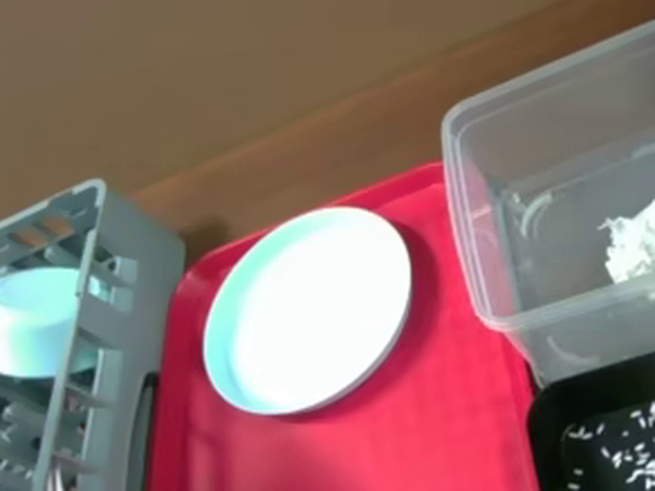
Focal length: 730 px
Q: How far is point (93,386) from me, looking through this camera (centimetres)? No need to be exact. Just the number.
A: 57
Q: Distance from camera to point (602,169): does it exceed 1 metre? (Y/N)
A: N
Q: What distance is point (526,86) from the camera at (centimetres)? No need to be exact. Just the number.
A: 47
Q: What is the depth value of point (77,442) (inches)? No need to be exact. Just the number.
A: 21
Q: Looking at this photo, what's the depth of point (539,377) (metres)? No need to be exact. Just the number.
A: 0.43
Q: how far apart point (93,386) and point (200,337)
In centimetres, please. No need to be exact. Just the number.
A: 10
